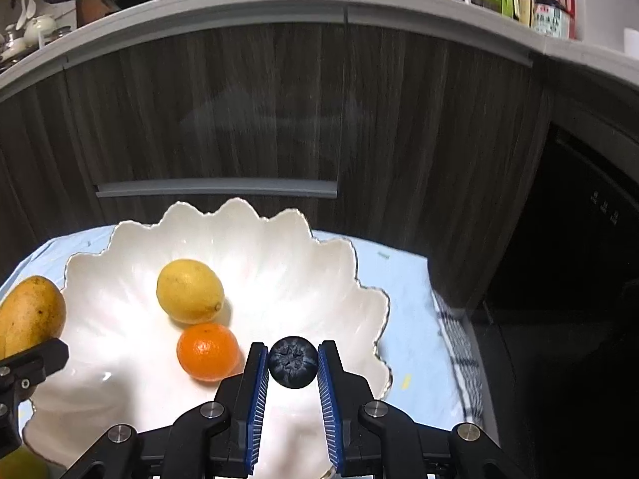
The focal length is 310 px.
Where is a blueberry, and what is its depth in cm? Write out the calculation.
Position in the image: (293, 362)
Endpoints: (292, 336), (292, 389)
Size in the image = 389 - 336 = 53 px
Physical size ~ 2.1 cm
Distance = focal length * physical size / size in the image = 310 * 2.1 / 53 = 12.3 cm
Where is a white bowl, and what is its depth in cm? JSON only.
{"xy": [127, 325], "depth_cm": 26.2}
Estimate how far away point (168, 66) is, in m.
0.445
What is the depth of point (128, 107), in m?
0.500
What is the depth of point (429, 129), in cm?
47.9
